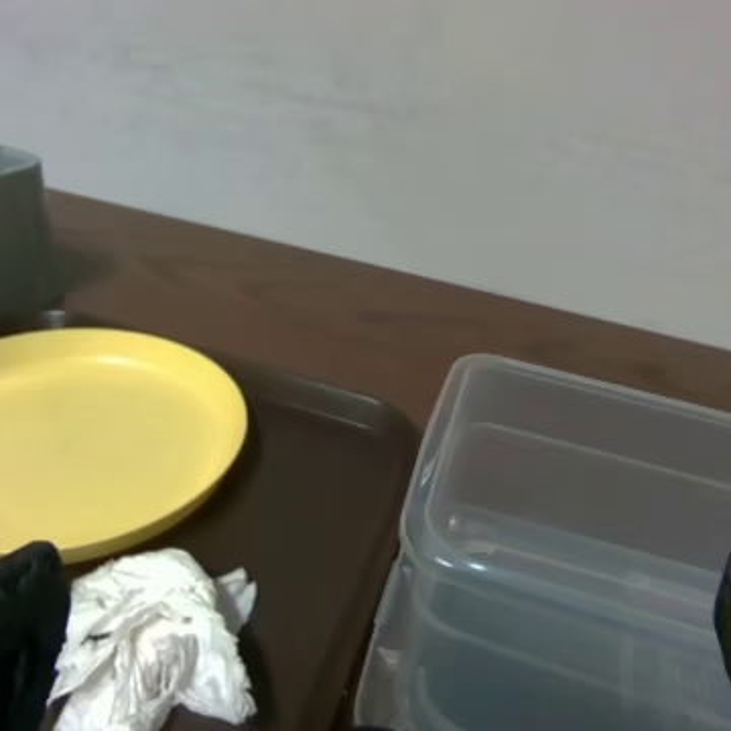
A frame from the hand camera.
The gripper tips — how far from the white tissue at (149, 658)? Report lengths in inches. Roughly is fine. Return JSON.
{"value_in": 7}

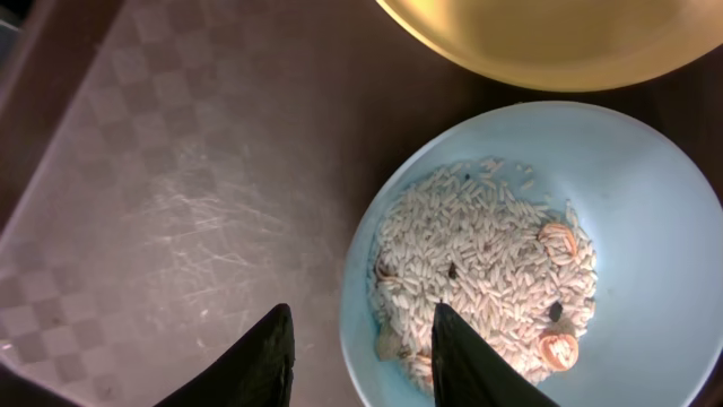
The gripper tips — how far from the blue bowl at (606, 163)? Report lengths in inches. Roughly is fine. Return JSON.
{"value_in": 4}

